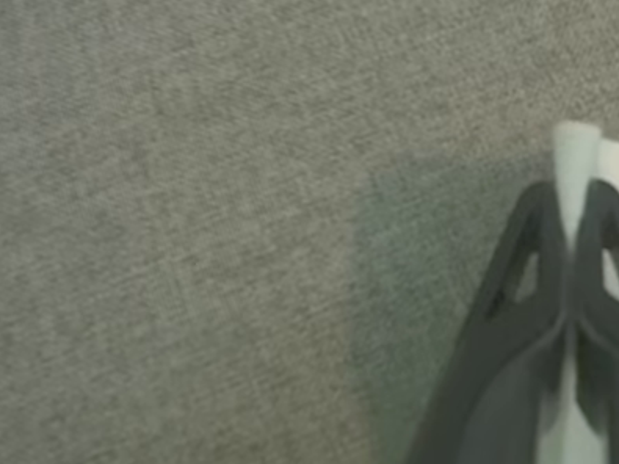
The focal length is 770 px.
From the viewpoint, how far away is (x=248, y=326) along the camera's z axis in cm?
12.0

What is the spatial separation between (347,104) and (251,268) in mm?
29

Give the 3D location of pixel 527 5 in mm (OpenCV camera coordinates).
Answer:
(34, -37, 118)

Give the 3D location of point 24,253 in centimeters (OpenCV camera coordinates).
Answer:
(-4.0, 0.3, 13.0)

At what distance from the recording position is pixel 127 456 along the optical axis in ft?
0.400

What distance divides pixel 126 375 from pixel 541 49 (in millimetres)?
78

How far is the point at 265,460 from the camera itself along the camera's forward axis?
0.117 m

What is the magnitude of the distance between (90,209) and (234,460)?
0.043 m

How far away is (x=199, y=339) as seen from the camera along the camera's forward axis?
12.2cm

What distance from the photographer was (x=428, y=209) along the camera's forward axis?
4.59 inches

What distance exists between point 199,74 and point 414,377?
0.058 meters

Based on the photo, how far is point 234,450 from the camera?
11.8cm

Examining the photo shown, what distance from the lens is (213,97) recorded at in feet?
0.419

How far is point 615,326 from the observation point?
75mm

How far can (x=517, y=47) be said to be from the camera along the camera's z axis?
117mm

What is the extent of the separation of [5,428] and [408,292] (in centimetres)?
5.9

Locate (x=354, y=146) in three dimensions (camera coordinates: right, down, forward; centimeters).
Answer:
(0.7, -1.3, 12.1)
